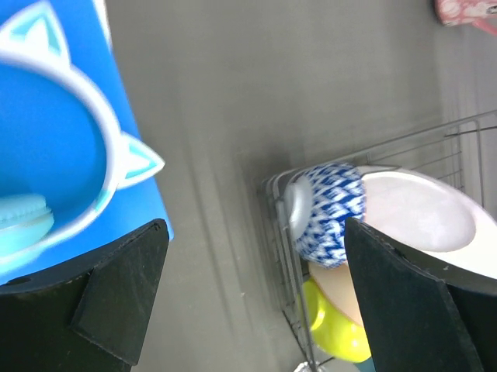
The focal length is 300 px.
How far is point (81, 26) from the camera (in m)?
0.288
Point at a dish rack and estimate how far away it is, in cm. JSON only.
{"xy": [447, 153], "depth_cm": 51.8}
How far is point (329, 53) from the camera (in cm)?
40.7
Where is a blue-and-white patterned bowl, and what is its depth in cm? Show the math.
Position in the image: (328, 194)
Edge pixels: (319, 166), (339, 265)
Span in the image = sqrt((339 - 319)^2 + (265 - 166)^2) = 101 px
Real span: about 10.1 cm
Depth = focal length * real span / span in the image = 300 * 10.1 / 101 = 30.0 cm
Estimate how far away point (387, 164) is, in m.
0.466
